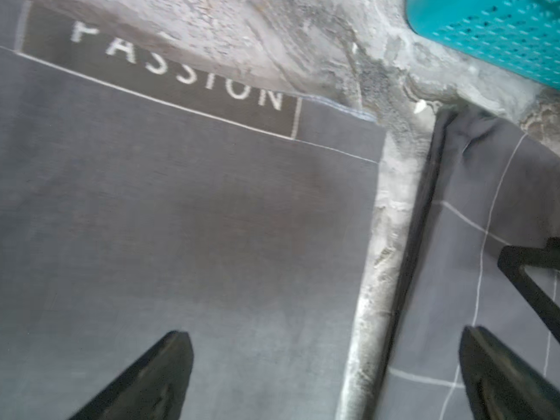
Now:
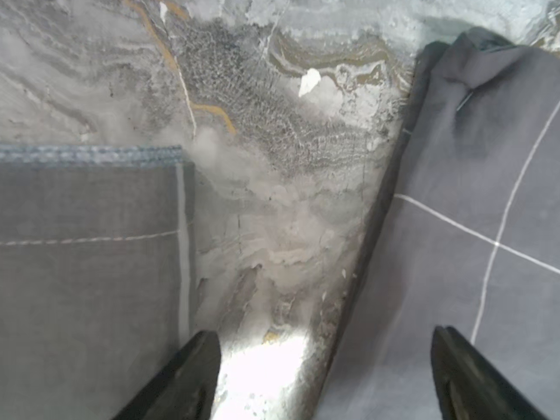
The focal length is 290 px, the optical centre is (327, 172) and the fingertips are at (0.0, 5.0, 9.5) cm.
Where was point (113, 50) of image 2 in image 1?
[327, 62]
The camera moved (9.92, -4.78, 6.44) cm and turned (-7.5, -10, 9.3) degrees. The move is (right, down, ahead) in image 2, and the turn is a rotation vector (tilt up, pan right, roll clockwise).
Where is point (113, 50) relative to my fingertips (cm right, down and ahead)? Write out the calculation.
In image 1: (327, 62)
Lens distortion: small
Corrected for the turn = (327, 62) rotated by (7.5, 10, -9.3) degrees = (357, 12)
Shift in x = 357 - 113 = 244 px
Pixels from centre = 357 - 327 = 30 px
Depth = (focal length × move right - pixels from centre × move ahead) / shift = (290 × 9.92 - 30 × 6.44) / 244 = (2876.8 - 193.2) / 244 = 2683.6 / 244 = 11.0 cm
Right of the camera ≈ -8.1 cm
Down from the camera ≈ -4.4 cm
Offset = (right, down, depth) - fingertips = (-8.1, -4.4, 11.0) - (0.0, 5.0, 9.5) = (-8.1, -9.4, 1.5) cm
Between the fingers? no
